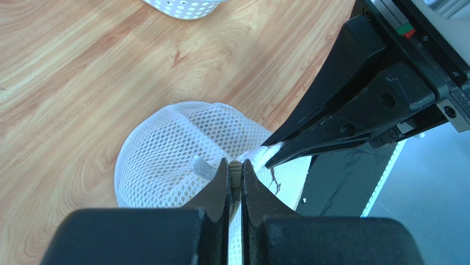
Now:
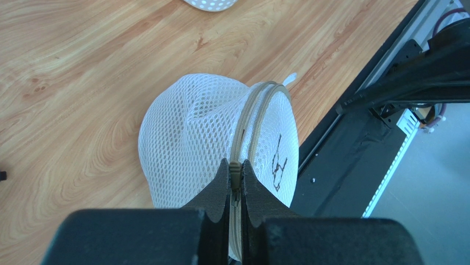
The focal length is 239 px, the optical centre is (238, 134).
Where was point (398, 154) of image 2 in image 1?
[388, 163]
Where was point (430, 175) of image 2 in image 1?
[419, 181]
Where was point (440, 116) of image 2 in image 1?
hidden
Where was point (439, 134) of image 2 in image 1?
[429, 138]
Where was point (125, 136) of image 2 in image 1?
[97, 175]
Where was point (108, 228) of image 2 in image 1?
on the gripper
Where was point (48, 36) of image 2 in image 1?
out of view
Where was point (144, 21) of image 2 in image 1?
[109, 35]
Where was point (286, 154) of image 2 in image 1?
hidden
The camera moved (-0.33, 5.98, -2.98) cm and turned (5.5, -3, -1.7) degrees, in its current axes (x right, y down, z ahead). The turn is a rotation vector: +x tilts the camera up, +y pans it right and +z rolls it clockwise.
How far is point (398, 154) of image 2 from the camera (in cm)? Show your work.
In image 1: (388, 163)
Lens distortion: small
Corrected for the turn = (388, 163) rotated by (-5.5, 3, 1.7) degrees = (408, 193)
Parallax in y = 193 - 154 = 39 px
Pixels from centre = 193 - 134 = 59 px
Depth = (focal length * move down - pixels from centre * move ahead) / parallax = (239 * 5.98 - 59 * (-2.98)) / 39 = (1429.22 - (-175.82)) / 39 = 1605.04 / 39 = 41.2 cm
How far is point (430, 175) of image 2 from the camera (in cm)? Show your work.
In image 1: (419, 181)
Lens distortion: small
Corrected for the turn = (419, 181) rotated by (-5.5, 3, 1.7) degrees = (443, 214)
Parallax in y = 214 - 175 = 39 px
Pixels from centre = 214 - 134 = 80 px
Depth = (focal length * move down - pixels from centre * move ahead) / parallax = (239 * 5.98 - 80 * (-2.98)) / 39 = (1429.22 - (-238.4)) / 39 = 1667.62 / 39 = 42.8 cm
